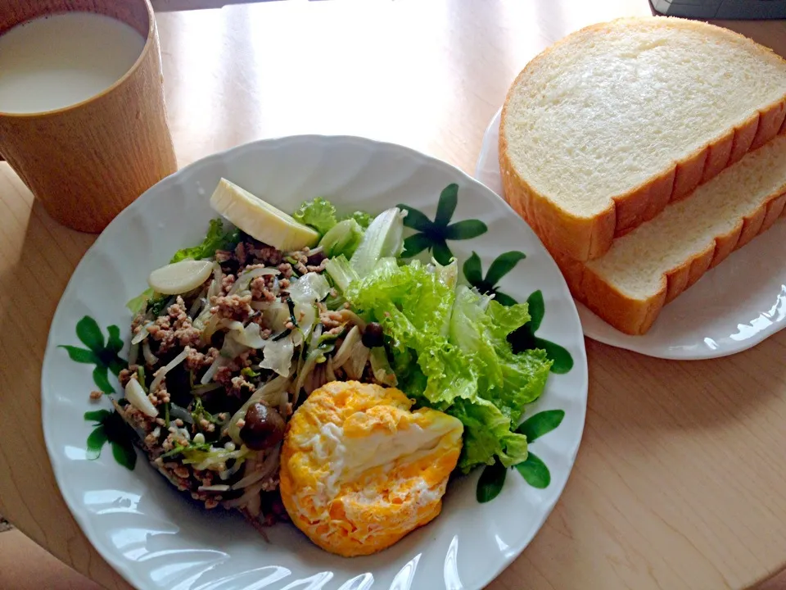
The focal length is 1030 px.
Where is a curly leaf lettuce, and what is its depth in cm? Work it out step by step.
Position in the image: (455, 353)
Endpoints: (380, 261), (526, 458)
Apparent size = sqrt((526 - 380)^2 + (458 - 261)^2) = 245 px
True size ≈ 11.1 cm
Depth = focal length * true size / apparent size = 1030 * 11.1 / 245 = 46.7 cm
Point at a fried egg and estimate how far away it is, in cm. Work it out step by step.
Position in the image: (365, 466)
Endpoints: (285, 506), (458, 420)
Apparent size = sqrt((458 - 285)^2 + (506 - 420)^2) = 193 px
True size ≈ 8.2 cm
Depth = focal length * true size / apparent size = 1030 * 8.2 / 193 = 43.8 cm
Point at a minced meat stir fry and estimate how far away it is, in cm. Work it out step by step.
Position in the image: (239, 370)
Endpoints: (168, 478), (320, 250)
Apparent size = sqrt((320 - 168)^2 + (478 - 250)^2) = 274 px
True size ≈ 12.5 cm
Depth = focal length * true size / apparent size = 1030 * 12.5 / 274 = 47.0 cm
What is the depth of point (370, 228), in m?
0.510
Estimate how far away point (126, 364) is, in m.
0.482
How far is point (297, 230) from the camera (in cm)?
50.5
